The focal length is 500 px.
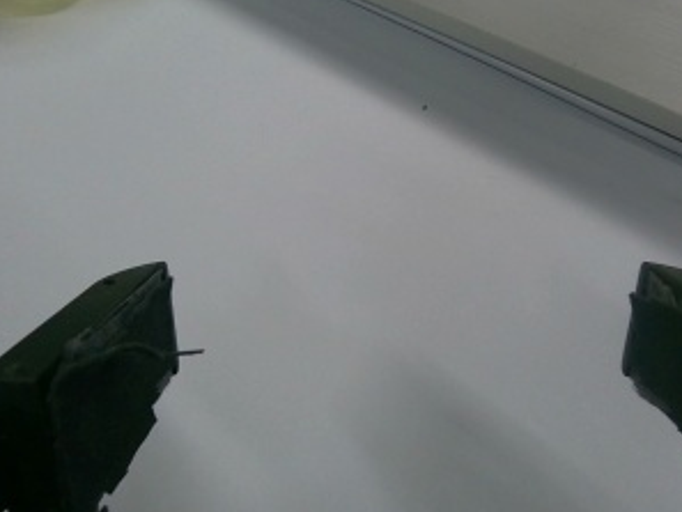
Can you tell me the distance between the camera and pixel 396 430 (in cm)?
14.0

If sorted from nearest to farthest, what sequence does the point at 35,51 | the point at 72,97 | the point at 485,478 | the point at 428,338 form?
the point at 485,478, the point at 428,338, the point at 72,97, the point at 35,51

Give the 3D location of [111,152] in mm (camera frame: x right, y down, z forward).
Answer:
(-97, -44, 214)

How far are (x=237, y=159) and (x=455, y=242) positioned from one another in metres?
0.095

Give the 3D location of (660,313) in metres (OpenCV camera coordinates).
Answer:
(0.052, 0.009, 0.080)

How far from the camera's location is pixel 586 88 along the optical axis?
19.4 cm

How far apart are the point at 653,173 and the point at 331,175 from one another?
0.397 ft

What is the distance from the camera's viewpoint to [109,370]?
71mm

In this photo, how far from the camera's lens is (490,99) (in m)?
0.212

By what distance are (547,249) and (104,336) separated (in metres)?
0.143

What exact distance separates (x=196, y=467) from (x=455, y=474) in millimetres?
71

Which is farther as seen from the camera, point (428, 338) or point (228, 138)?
point (228, 138)

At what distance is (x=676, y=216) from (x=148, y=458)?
0.617 feet

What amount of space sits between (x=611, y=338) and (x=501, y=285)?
0.036 meters

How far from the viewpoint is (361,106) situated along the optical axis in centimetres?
21.7

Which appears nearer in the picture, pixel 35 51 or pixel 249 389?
pixel 249 389

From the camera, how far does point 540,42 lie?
0.206 meters

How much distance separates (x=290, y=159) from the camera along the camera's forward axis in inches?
7.99

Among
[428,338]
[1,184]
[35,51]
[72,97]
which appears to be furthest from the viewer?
[35,51]

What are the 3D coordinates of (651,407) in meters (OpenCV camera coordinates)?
(0.087, 0.043, 0.137)

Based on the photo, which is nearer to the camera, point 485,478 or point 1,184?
point 485,478

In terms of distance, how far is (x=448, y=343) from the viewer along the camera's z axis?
153mm

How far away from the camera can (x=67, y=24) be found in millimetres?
276
